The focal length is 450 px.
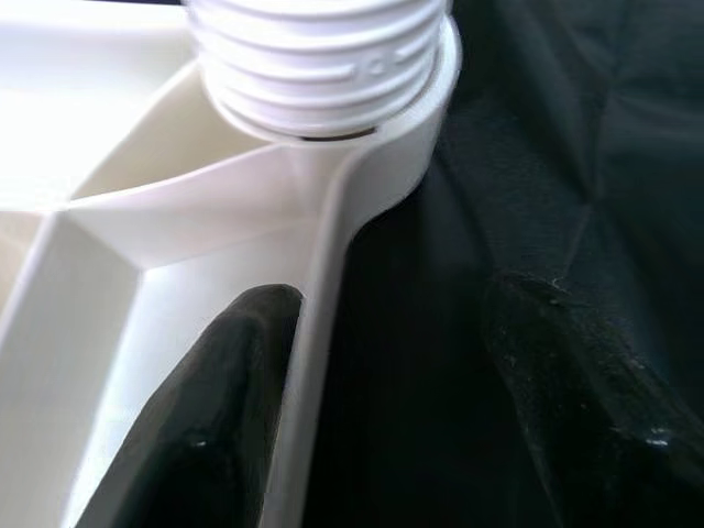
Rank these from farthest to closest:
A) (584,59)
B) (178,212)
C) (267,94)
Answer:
(584,59), (178,212), (267,94)

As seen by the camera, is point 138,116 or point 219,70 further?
point 138,116

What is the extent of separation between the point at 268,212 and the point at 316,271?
1.19 inches

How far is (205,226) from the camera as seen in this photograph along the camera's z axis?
115 millimetres

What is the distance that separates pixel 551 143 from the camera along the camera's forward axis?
12.6 centimetres

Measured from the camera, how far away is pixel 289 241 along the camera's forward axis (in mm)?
119

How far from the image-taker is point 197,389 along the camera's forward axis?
6.3 centimetres

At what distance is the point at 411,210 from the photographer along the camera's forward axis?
0.126m

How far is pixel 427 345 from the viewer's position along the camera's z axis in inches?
4.20

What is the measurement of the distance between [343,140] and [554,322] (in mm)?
54

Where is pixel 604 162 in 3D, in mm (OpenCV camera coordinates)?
(69, -29, 123)

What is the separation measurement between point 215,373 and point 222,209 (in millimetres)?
55

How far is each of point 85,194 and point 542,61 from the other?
0.446ft

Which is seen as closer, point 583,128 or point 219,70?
point 219,70

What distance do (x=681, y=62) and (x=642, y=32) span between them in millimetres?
15

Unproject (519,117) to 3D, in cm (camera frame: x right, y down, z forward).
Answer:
(4.9, -4.3, 13.0)

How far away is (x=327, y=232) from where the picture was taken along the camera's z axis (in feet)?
0.326

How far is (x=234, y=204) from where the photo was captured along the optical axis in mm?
108

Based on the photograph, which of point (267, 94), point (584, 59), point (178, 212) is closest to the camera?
point (267, 94)

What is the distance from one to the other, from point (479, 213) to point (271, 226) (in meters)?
0.056

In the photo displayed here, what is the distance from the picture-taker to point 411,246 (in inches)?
4.80

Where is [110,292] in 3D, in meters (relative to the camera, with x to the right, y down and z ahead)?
(-0.063, 0.007, 0.115)

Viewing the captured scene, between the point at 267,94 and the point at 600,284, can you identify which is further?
the point at 600,284
